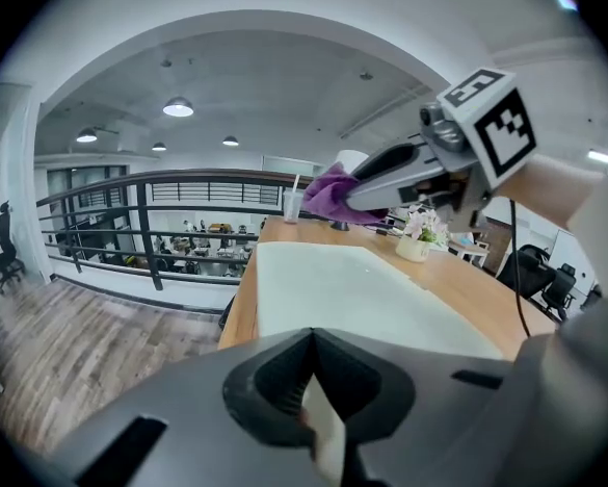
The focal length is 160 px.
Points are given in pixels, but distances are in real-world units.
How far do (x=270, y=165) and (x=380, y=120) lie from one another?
402.9 centimetres

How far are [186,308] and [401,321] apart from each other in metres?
1.389

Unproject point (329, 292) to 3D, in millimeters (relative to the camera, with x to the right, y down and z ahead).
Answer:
(30, 58, 176)

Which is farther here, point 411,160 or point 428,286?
point 428,286

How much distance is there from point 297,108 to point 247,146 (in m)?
2.231

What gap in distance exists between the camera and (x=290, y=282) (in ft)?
0.636

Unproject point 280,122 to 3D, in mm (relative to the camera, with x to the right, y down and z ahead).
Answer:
(-840, -4124, 4585)

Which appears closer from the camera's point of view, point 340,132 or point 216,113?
point 216,113

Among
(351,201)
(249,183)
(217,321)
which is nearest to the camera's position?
(351,201)

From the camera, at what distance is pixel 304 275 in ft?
0.698

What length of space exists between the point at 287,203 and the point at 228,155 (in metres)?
5.988

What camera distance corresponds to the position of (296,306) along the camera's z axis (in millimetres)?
154

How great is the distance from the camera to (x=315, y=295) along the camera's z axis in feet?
0.560

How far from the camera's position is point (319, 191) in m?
0.184

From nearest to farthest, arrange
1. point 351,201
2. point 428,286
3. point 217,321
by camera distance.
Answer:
1. point 351,201
2. point 428,286
3. point 217,321

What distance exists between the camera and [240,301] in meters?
0.234

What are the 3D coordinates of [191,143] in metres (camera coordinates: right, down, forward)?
(-4.069, -3.638, 4.474)

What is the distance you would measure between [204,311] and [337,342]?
1.310 meters

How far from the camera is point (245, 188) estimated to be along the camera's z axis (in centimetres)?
531.6

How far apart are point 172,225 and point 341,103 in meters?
6.585

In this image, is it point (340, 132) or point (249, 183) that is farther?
point (340, 132)

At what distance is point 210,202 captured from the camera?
17.981ft

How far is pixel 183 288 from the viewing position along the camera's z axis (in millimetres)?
1106
